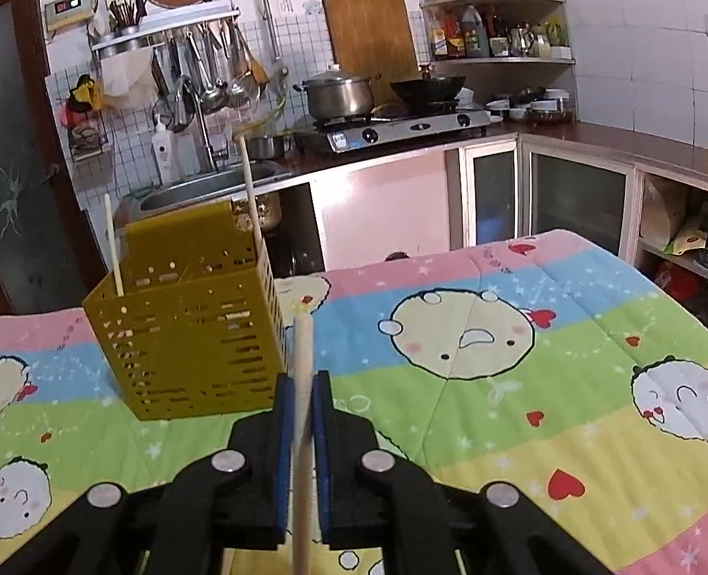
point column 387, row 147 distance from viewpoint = 50.9 inches
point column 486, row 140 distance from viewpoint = 55.3 inches
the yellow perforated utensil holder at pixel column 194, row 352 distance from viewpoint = 11.8 inches
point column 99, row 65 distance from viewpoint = 43.1 inches
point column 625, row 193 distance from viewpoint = 43.6 inches
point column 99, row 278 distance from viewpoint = 58.4 inches
